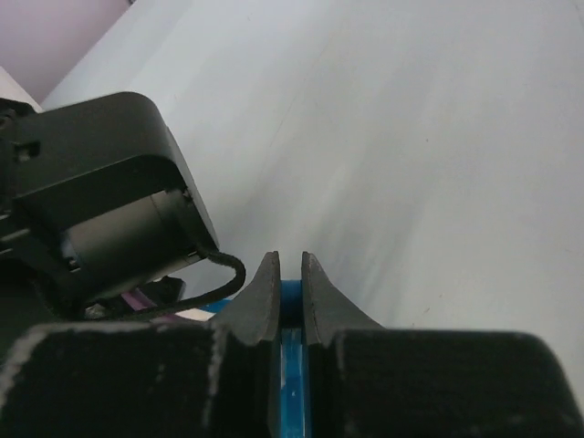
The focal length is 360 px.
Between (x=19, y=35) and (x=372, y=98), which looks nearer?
(x=372, y=98)

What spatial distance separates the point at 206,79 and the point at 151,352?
49.7 cm

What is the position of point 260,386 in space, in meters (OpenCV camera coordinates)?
(-0.005, 0.025, 0.055)

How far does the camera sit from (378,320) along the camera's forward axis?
10.51 inches

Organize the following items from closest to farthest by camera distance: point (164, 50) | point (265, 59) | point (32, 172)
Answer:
1. point (32, 172)
2. point (265, 59)
3. point (164, 50)

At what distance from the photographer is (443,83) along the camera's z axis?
360mm

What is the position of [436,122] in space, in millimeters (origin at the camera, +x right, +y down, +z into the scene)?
(135, -96, 339)

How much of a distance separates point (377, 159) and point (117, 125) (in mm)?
263

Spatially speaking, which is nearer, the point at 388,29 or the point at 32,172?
the point at 32,172

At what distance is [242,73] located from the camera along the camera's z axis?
1.510ft

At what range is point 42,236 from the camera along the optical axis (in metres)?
0.106

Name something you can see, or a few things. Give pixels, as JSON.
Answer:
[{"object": "thin blue brush handle", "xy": [290, 365]}]

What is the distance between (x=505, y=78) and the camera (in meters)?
0.341

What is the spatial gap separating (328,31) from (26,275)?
0.446m

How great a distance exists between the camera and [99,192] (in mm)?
108

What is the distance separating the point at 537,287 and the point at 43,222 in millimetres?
288

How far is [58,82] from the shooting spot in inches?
24.85

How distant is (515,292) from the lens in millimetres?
250
